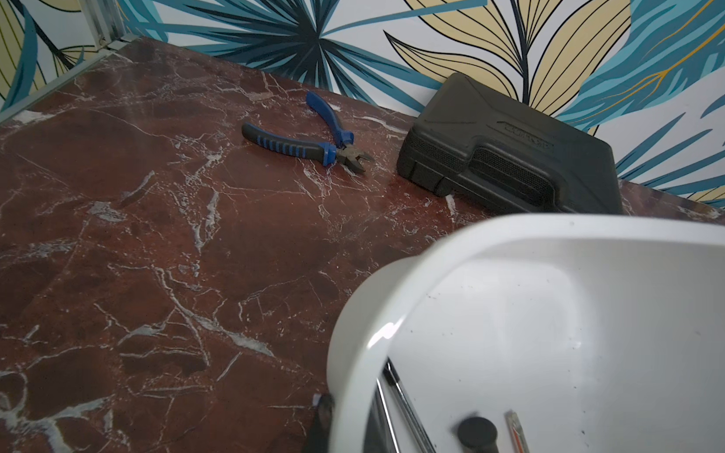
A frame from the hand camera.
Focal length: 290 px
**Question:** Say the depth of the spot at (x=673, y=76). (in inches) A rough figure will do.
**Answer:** The camera is 17in from the spot at (x=673, y=76).

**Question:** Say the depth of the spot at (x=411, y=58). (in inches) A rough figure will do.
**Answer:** The camera is 17in from the spot at (x=411, y=58).

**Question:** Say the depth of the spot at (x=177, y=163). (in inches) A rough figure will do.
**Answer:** The camera is 11in from the spot at (x=177, y=163).

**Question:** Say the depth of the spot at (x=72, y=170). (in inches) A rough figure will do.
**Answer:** The camera is 10in from the spot at (x=72, y=170).

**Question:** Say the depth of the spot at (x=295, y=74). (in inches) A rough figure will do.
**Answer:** The camera is 18in from the spot at (x=295, y=74).

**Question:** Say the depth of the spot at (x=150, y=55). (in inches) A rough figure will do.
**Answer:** The camera is 15in from the spot at (x=150, y=55).

